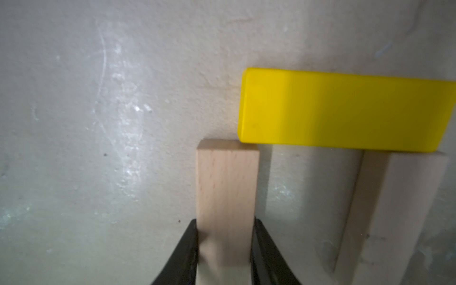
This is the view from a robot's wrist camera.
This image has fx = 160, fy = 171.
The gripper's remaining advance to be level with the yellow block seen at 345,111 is 0.6 cm.
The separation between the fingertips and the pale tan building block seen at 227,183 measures 3.7 cm.
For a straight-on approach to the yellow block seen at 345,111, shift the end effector 5.2 cm right and 6.7 cm up.
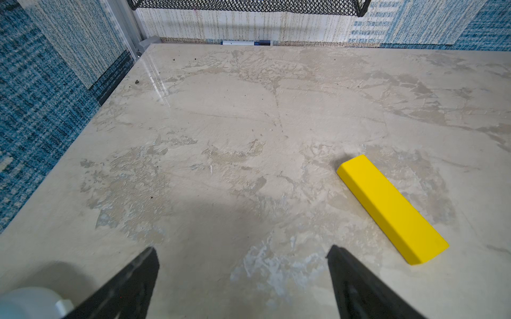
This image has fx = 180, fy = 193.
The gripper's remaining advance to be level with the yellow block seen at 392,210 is 5.8 cm.
